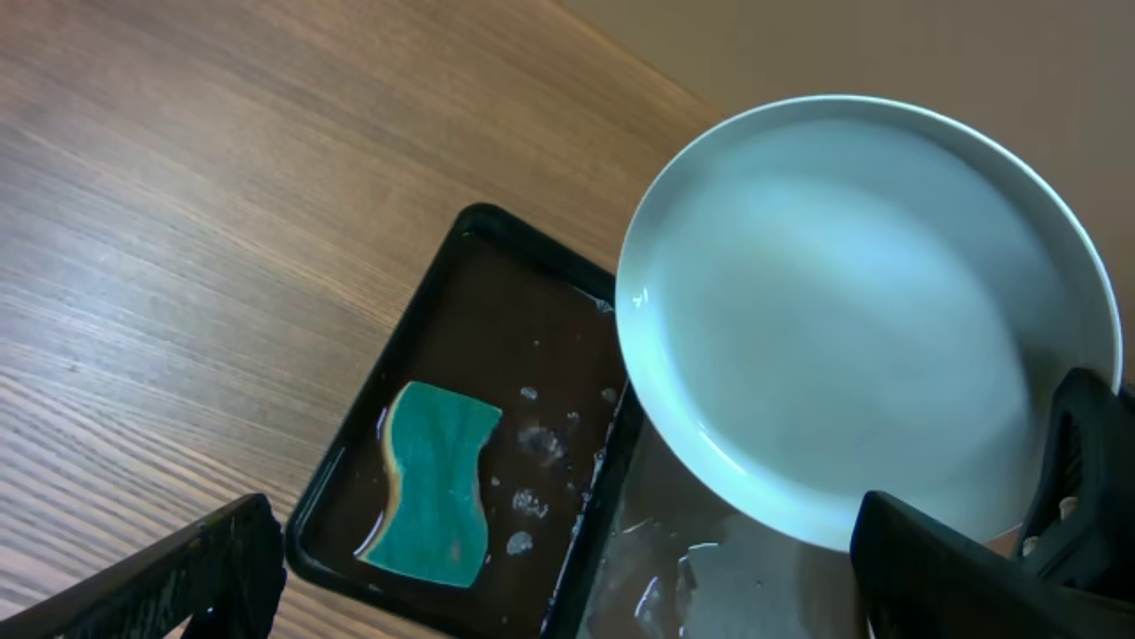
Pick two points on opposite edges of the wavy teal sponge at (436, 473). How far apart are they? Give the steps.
True size ≈ 11.6 cm
Edges: (415, 577), (454, 393)
Apparent size = sqrt((454 - 415)^2 + (577 - 393)^2) = 188 px
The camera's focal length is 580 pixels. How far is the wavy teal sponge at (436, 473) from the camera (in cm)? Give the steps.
Depth = focal length * true size / apparent size = 580 * 11.6 / 188 = 35.8 cm
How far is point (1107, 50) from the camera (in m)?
0.449
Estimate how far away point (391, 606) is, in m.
0.346
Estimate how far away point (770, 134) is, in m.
0.216
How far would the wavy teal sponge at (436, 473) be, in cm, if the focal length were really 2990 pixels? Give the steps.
Depth = focal length * true size / apparent size = 2990 * 11.6 / 188 = 184.5 cm
